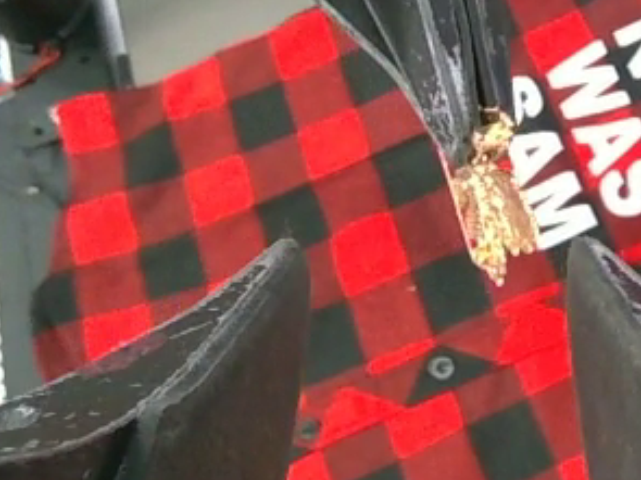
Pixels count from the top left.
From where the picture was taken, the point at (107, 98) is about 59 cm away.
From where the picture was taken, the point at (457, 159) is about 18 cm away.
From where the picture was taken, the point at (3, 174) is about 61 cm away.
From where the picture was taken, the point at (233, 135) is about 56 cm away.
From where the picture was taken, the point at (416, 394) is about 48 cm away.
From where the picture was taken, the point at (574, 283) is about 13 cm away.
